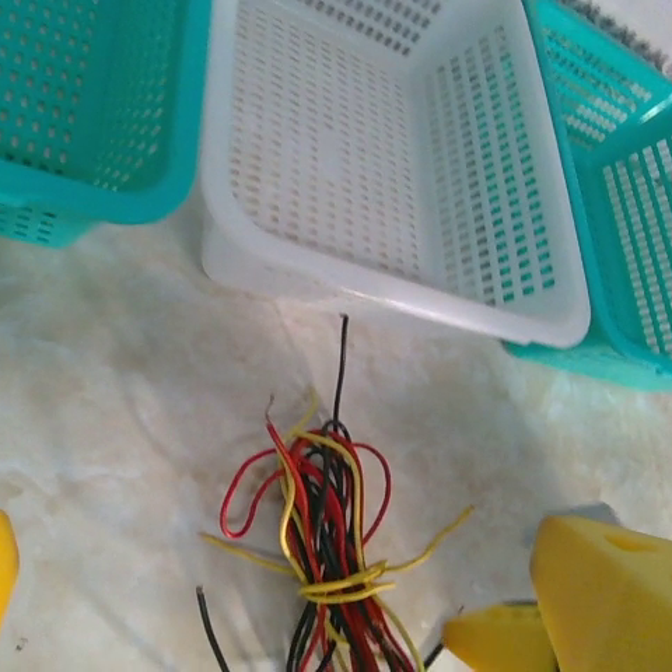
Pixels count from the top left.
how far to the teal basket seen at <24, 119> from gripper tips in each direction
(Unit: centimeters) Roughly is fine.
Left by 15 cm, up by 5 cm, forward by 27 cm.

how far to the white basket seen at <382, 161> from gripper tips in each direction
(Unit: centimeters) Roughly is fine.
Right by 9 cm, up by 1 cm, forward by 41 cm.

